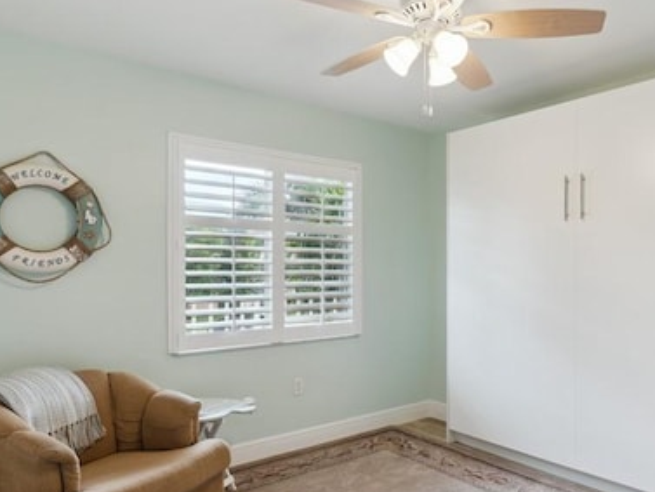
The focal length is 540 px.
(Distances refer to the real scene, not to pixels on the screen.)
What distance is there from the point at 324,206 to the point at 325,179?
0.64 ft

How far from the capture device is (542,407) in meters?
3.17

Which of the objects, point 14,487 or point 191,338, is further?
point 191,338

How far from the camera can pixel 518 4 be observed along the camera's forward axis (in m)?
2.36

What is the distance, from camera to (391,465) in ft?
11.4

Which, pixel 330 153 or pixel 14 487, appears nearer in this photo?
pixel 14 487

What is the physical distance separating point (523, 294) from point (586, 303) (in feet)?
1.45

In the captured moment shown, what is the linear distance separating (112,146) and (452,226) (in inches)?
86.5

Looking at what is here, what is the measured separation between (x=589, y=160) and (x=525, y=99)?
3.09ft

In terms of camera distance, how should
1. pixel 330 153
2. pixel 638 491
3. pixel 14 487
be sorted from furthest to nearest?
pixel 330 153 → pixel 638 491 → pixel 14 487

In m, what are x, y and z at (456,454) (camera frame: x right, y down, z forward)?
(0.89, 1.45, 3.60)

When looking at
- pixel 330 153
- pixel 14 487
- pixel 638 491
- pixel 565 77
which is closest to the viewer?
pixel 14 487

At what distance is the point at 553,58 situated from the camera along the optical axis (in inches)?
116

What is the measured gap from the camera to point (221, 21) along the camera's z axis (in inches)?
110

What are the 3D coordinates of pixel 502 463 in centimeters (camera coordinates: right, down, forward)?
(116, 144, 340)

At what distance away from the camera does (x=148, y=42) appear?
311cm

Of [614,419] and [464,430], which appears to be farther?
[464,430]

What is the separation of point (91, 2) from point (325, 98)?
1.57m

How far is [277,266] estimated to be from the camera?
3834mm

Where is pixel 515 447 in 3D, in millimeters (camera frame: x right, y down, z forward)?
(1224, 1320, 3343)

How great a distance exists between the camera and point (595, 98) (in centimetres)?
293

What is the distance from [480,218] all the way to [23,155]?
2.64 metres

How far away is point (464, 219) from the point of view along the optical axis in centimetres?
375
